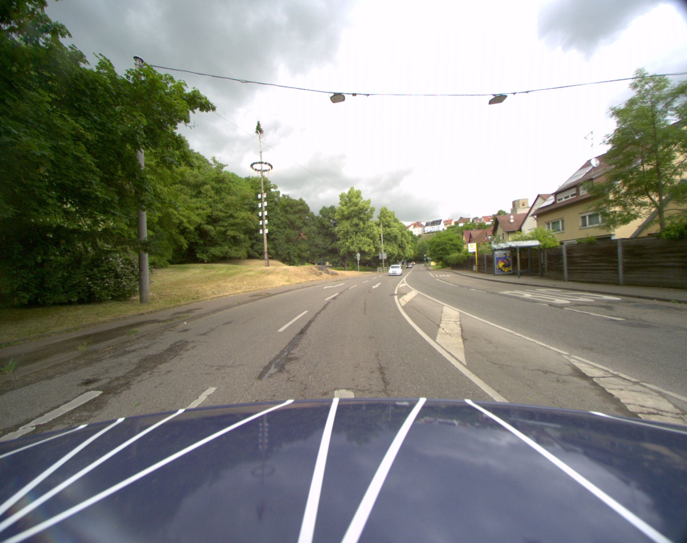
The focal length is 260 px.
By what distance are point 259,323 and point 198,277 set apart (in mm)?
14502

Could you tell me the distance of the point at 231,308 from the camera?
10172 mm

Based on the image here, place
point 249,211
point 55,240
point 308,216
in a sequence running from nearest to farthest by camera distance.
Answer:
point 55,240 < point 249,211 < point 308,216

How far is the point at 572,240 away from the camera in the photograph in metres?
26.9

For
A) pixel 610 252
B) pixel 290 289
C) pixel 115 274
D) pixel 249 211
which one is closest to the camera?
pixel 115 274

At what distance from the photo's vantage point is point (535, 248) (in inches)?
770

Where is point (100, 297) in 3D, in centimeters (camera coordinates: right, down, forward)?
(-920, 97, 946)

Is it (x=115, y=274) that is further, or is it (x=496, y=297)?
(x=496, y=297)

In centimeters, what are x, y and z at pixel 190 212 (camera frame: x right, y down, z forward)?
(-1459, -563, 2396)

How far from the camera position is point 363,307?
10.4 metres

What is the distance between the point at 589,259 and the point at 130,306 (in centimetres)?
2129

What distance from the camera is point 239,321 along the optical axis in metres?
8.19

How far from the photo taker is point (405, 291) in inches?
614

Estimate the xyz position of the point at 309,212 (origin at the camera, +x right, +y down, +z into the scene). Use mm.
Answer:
(-8672, -15078, 64918)

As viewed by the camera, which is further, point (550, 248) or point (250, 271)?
point (250, 271)

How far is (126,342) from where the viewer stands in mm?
5643

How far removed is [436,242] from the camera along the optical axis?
162ft

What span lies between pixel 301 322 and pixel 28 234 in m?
7.26

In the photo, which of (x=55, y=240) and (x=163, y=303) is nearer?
(x=55, y=240)

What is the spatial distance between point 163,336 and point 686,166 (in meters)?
17.7

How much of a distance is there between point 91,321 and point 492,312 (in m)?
12.8

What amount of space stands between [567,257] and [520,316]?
9873mm

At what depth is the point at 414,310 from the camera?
30.8 feet
